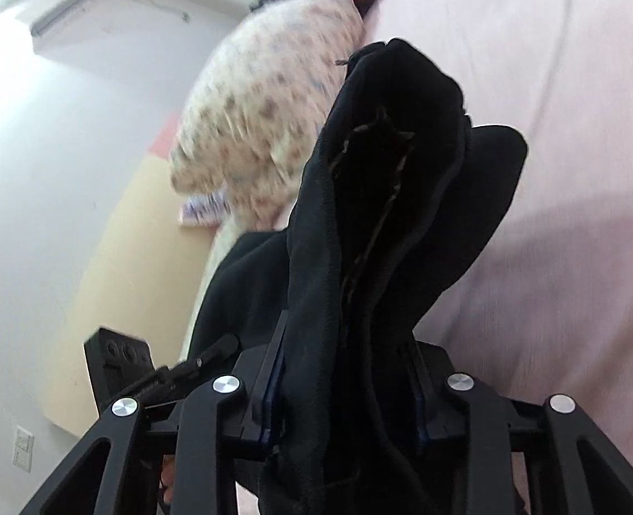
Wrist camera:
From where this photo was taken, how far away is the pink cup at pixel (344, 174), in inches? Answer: No pink cup in view
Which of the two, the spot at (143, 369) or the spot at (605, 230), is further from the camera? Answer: The spot at (143, 369)
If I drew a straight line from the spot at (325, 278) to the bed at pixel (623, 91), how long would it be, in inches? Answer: ~8.4 inches
